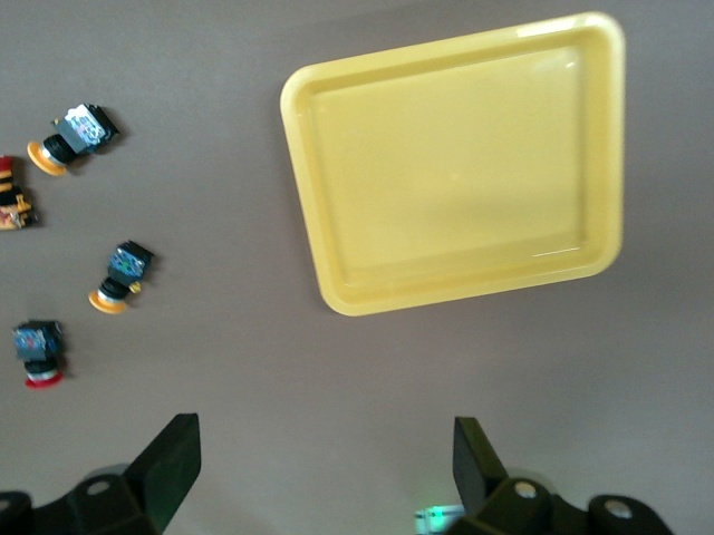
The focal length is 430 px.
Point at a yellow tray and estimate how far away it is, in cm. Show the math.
Pixel: (457, 162)
Endpoints: (300, 198), (621, 137)
Apparent size = √((621 − 300)² + (198 − 137)²) = 327 px
Real size ≈ 33.4 cm
Distance from the camera = focal length × real size / apparent size = 430 × 33.4 / 327 = 43.9 cm
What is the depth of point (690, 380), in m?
0.56
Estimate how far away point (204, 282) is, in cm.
50.9
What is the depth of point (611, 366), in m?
0.55
